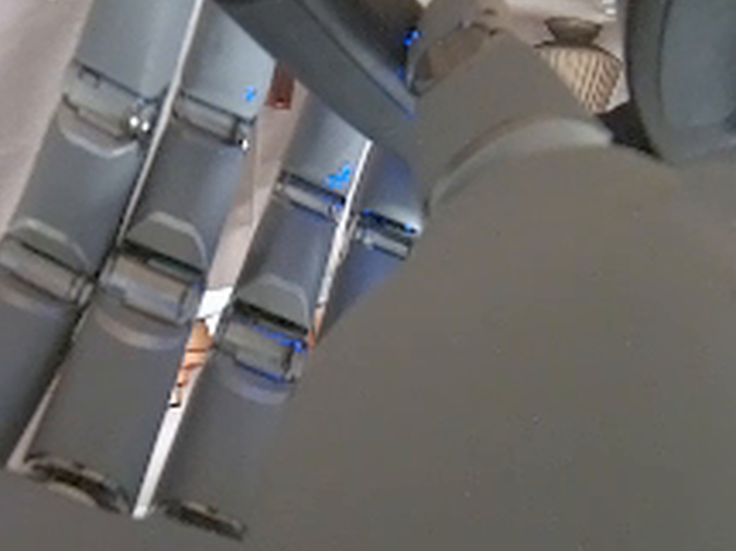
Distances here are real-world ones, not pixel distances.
[INFO] pixel (x=275, y=313) to pixel (x=282, y=251) straight line: 1.0 cm
[INFO] pixel (x=241, y=412) distance from lens: 11.3 cm
[INFO] pixel (x=282, y=251) z distance from camera: 12.8 cm
[INFO] pixel (x=241, y=412) ↔ pixel (x=87, y=196) distance: 3.8 cm
[INFO] pixel (x=66, y=152) camera distance: 10.9 cm
[INFO] pixel (x=42, y=316) vs pixel (x=275, y=313) nearer camera: pixel (x=42, y=316)
[INFO] distance camera to pixel (x=87, y=196): 10.9 cm
[INFO] sensor-to-pixel (x=350, y=162) distance: 13.3 cm
